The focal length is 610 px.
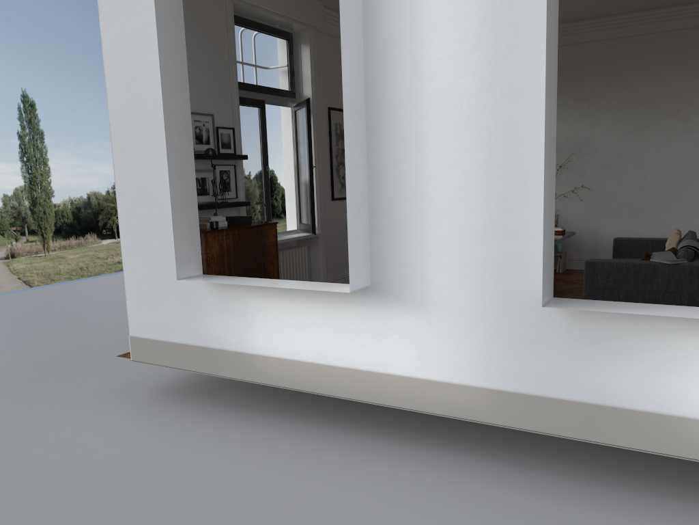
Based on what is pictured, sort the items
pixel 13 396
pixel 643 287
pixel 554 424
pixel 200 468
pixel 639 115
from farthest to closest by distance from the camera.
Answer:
pixel 639 115 → pixel 643 287 → pixel 13 396 → pixel 200 468 → pixel 554 424

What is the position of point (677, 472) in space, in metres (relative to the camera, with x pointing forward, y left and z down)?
(4.11, -2.23, 1.34)

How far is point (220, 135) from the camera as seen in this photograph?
670 cm

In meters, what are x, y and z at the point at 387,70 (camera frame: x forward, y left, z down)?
(4.05, -0.25, -1.37)

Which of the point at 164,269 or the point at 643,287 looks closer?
the point at 164,269

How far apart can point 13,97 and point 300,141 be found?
152 inches

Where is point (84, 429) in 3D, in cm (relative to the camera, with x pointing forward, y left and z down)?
(520, 228, 132)

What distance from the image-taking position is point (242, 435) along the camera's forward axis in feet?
16.3

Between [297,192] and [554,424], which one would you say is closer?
[554,424]

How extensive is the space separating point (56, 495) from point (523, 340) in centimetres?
329

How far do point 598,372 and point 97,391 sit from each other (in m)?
4.82

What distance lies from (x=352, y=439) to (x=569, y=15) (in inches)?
303

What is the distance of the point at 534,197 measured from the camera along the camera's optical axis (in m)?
3.70

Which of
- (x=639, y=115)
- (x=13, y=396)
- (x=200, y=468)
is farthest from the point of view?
(x=639, y=115)

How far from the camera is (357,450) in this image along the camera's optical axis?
4.61 m

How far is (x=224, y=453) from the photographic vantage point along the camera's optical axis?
4.65 metres

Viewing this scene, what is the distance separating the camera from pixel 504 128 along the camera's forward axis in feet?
12.2

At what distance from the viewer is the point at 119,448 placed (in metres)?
4.81

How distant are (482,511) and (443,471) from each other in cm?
56

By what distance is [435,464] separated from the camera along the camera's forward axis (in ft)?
14.3

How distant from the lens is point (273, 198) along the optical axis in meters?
13.1

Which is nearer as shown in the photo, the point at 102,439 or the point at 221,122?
the point at 102,439

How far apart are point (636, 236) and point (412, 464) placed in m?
7.05
